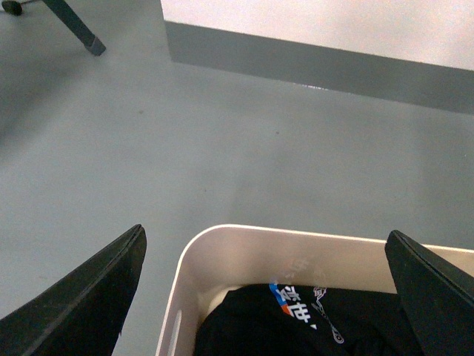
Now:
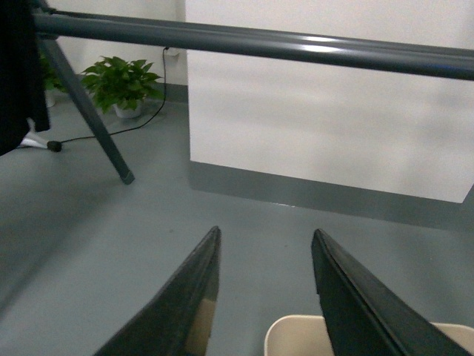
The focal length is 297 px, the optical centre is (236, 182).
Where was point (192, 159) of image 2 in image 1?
[166, 18]
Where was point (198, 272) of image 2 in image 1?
on the gripper
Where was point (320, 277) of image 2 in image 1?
on the gripper
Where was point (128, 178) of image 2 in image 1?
[95, 47]
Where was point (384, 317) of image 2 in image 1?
on the gripper
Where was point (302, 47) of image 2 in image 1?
out of view
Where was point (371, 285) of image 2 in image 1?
on the gripper
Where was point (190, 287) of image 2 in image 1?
on the gripper
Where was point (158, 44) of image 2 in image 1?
out of view
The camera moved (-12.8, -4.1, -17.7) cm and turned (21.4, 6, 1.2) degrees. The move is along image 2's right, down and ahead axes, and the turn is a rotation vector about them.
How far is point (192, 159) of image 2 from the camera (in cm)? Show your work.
Same point in image 1: (166, 18)
Lens distortion: small
With the camera's turn undone = (166, 18) rotated by (-21.4, -6, -1.2) degrees = (140, 142)
Disparity in x = 140 − 192 = -52 px
Pixels from centre = 140 − 236 = -96 px
Depth = (focal length × move right − pixels from centre × move ahead) / disparity = (297 × (-12.8) − (-96) × (-17.7)) / (-52) = (-3801.6 − 1699.2) / (-52) = -5500.8 / (-52) = 105.8 cm
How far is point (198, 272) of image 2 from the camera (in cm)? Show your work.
Same point in image 1: it moves with the camera, so can't triangulate
Estimated depth ≈ 7.5 cm
